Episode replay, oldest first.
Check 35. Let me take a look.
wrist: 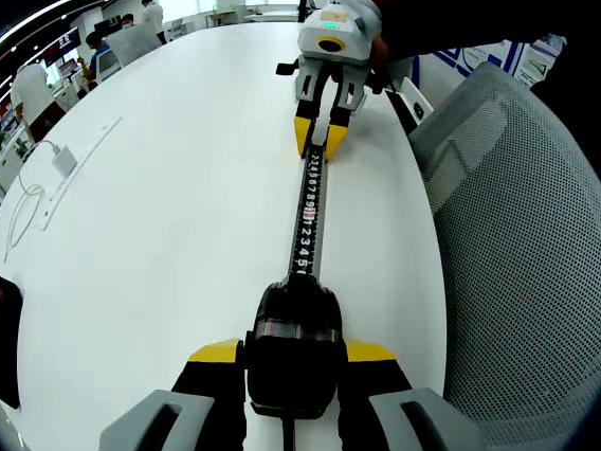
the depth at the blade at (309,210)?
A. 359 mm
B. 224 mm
B
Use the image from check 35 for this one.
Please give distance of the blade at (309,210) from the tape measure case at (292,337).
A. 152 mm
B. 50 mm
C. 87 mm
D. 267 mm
A
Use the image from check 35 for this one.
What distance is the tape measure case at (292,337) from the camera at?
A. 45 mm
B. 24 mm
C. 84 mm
C
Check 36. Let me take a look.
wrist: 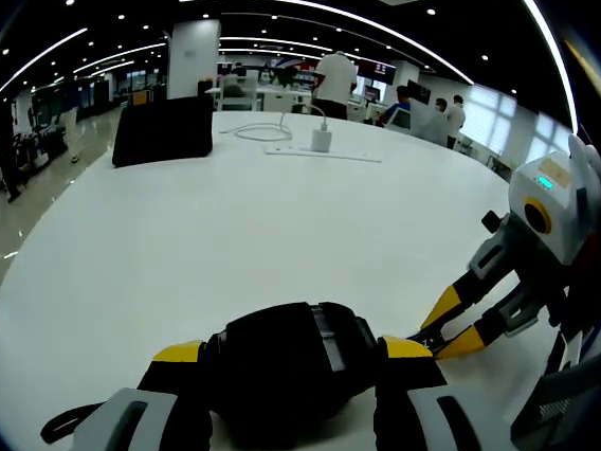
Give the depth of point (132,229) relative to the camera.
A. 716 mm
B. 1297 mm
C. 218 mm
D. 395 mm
C
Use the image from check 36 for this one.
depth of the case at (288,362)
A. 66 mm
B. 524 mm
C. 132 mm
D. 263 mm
A
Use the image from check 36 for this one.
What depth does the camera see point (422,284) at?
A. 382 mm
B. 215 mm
B
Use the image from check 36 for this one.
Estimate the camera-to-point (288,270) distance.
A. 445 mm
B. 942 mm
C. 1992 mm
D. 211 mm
D
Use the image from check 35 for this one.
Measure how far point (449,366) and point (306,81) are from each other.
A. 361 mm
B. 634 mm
A
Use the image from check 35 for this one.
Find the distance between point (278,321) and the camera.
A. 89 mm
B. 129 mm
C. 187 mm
A
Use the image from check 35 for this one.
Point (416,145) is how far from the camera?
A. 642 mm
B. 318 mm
B
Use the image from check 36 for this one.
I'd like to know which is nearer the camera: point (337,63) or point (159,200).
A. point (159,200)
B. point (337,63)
A
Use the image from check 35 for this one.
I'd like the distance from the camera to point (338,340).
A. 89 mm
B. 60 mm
A
